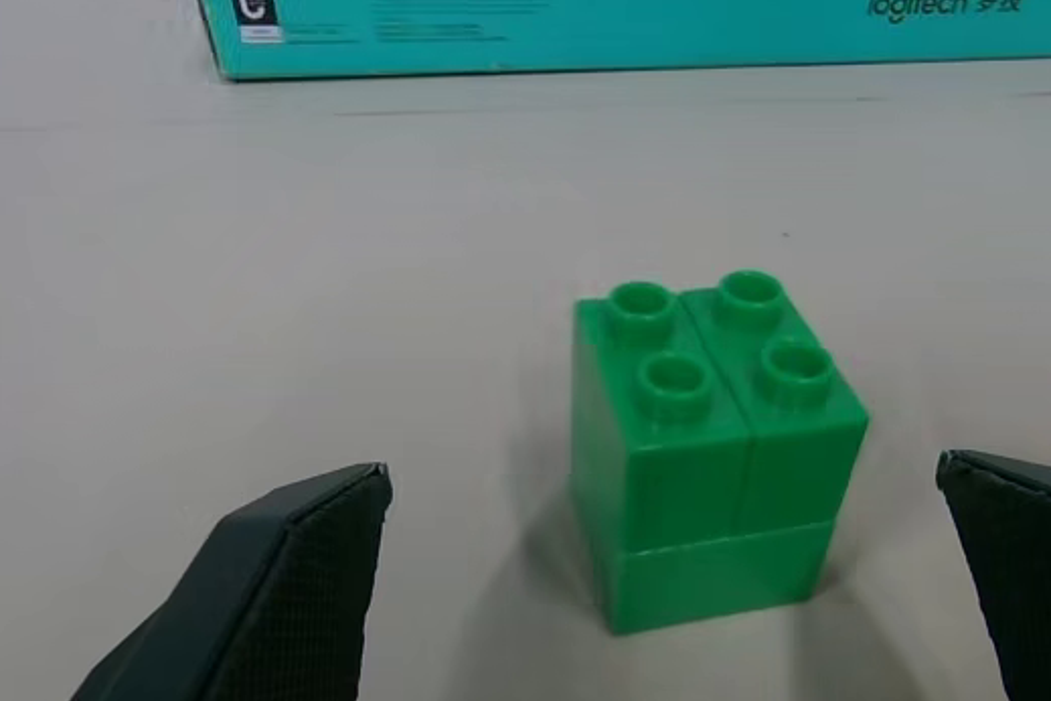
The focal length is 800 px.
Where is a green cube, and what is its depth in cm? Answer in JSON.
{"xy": [711, 456], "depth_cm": 9.2}
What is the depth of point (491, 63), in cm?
25.9
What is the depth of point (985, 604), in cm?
9.2
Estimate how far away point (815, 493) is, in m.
0.10
